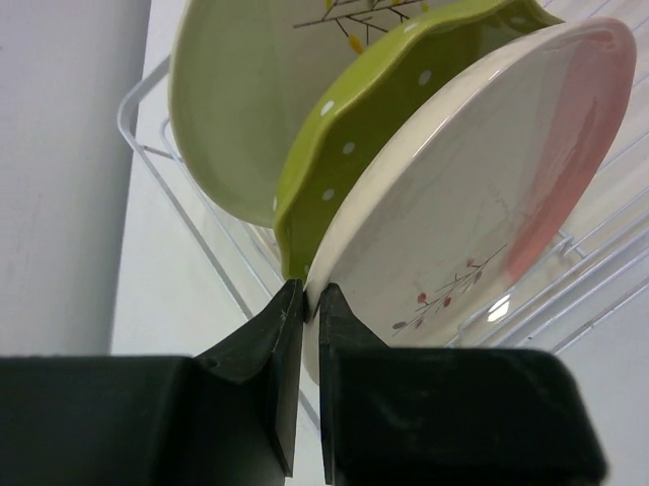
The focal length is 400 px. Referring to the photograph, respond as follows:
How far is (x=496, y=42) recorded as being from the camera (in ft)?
0.591

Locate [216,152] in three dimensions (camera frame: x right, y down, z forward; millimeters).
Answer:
(-63, -47, 226)

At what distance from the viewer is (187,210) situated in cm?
44.5

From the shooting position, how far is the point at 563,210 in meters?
0.236

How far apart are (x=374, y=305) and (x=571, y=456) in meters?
0.156

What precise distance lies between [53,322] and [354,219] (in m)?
0.415

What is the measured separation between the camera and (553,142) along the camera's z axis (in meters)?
0.193

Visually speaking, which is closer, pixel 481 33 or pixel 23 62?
pixel 481 33

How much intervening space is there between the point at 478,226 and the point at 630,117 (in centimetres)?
20.1

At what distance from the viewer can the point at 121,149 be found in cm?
48.8

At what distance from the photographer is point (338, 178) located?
0.191 metres

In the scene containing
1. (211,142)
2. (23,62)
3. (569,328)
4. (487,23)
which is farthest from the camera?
(23,62)

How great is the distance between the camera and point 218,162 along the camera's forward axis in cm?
23.1

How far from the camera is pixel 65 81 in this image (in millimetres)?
422

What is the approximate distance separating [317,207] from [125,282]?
0.348 meters

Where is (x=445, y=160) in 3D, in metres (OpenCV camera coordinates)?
(0.047, -0.029, 0.157)

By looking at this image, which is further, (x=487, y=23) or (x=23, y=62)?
(x=23, y=62)
